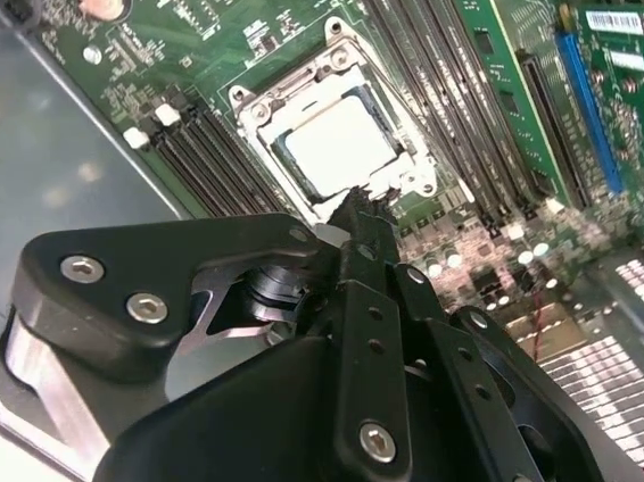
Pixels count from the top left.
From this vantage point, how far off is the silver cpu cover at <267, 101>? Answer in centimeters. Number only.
21.8
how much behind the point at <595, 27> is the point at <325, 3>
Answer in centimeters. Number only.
2.7
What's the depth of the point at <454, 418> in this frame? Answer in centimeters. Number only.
7.7
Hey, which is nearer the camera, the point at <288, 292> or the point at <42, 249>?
point at <42, 249>
